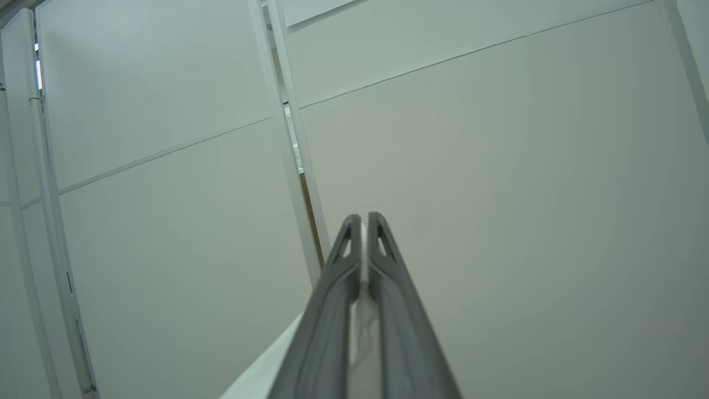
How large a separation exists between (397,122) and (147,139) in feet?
2.605

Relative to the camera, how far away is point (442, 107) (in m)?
0.732

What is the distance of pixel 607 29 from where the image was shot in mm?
666

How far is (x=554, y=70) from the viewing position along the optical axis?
0.686 meters

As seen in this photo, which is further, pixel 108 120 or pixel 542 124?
pixel 108 120

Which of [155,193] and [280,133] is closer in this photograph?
[280,133]

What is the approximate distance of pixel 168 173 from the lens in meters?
0.864

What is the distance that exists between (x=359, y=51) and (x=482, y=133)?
40.7 cm

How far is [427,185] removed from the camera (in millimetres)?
738

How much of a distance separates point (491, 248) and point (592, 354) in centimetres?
35.9

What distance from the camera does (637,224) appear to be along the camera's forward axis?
0.642 meters

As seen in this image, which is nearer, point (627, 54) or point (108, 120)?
point (627, 54)

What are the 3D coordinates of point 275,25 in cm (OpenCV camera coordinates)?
(-23.4, -51.8, 79.8)

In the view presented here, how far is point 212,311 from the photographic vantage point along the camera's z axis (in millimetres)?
834

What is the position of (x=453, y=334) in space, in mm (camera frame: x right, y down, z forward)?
(264, 355, 717)

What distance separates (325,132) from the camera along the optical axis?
2.589ft

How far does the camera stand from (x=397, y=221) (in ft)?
2.457

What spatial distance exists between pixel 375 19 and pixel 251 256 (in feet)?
2.529

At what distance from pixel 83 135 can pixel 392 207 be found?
42.69 inches

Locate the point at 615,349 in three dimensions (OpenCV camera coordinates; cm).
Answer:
(64.9, 37.2, 64.5)

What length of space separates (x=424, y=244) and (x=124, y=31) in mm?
1204
